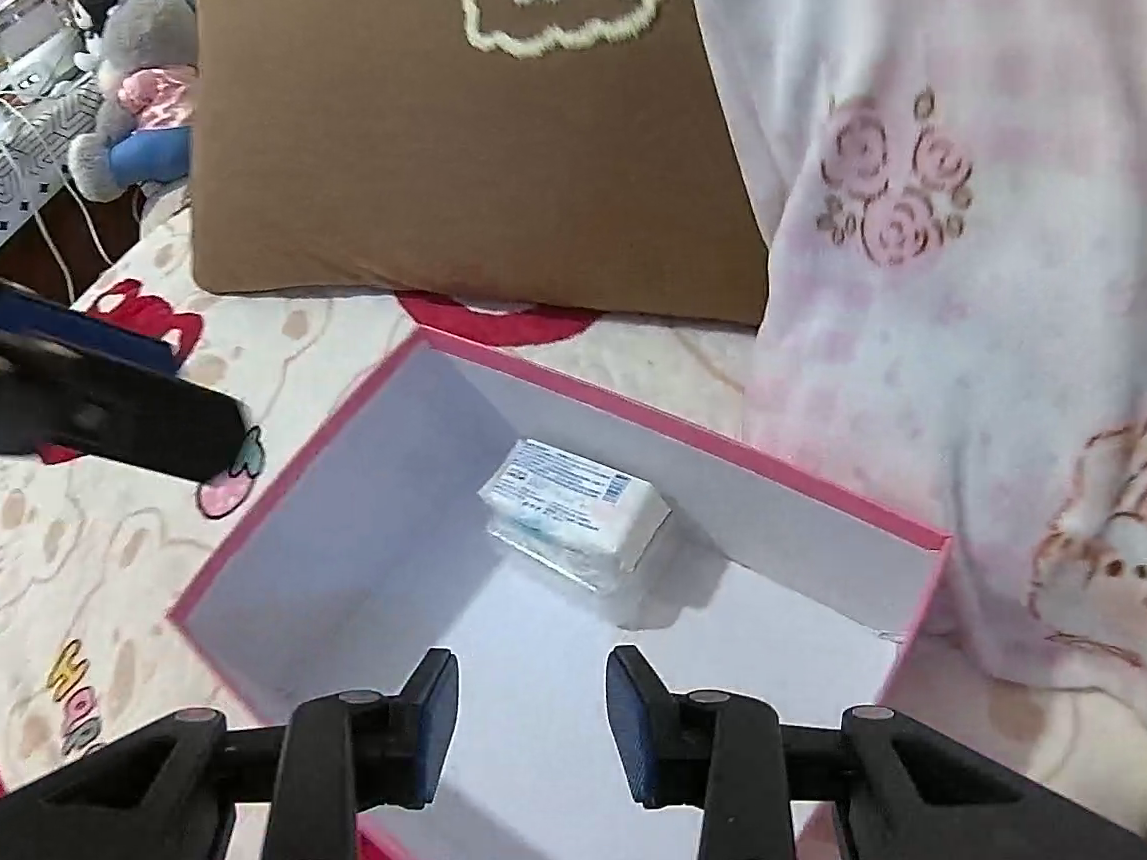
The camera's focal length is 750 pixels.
Input: Scanning the image column by column from left to right, which do you reach first, the printed label near (577, 512) or the plush toy near (132, 67)?
(1) the printed label
(2) the plush toy
Output: 2
Input: If this photo were rotated a quarter turn counterclockwise, would the printed label near (577, 512) end up above or below the plush toy near (132, 67)?
(1) below
(2) above
Output: 2
Input: Which is nearer to bumping into the top border of the picture: the printed label near (577, 512) or the plush toy near (132, 67)?
(1) the printed label
(2) the plush toy
Output: 2
